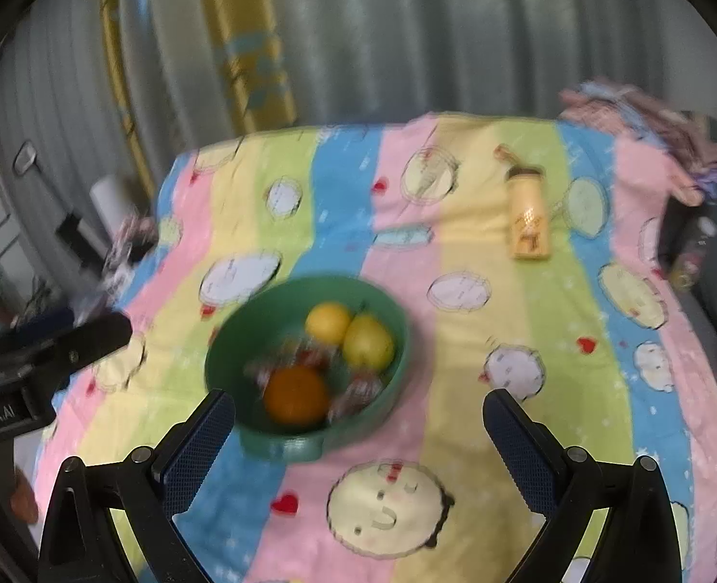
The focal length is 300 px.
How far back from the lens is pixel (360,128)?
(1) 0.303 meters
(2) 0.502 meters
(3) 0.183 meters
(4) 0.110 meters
2
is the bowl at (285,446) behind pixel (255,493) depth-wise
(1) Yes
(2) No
2
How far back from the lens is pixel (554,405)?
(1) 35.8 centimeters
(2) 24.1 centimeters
2
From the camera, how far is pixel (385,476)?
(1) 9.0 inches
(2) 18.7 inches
1
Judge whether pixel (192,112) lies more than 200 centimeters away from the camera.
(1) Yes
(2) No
2
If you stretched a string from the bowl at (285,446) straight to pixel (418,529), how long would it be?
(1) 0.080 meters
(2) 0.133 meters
2
